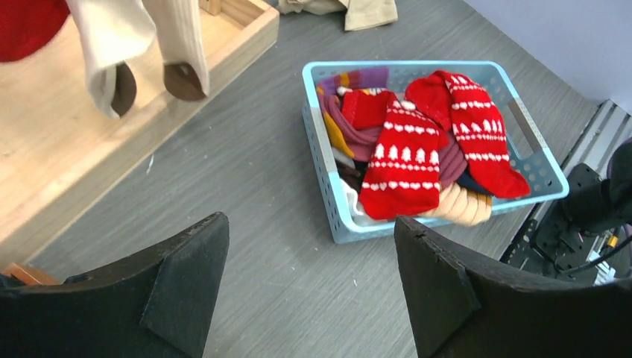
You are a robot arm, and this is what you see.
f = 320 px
Query: If the end effector travels 70 centimeters straight along where it's pointed, does it stop short of the basket at (417, 66)?
Result: No.
Query: Work out how far left or right the basket at (417, 66) is from the claw. Report lengths in centimetres.
Result: 13.6 centimeters to the right.
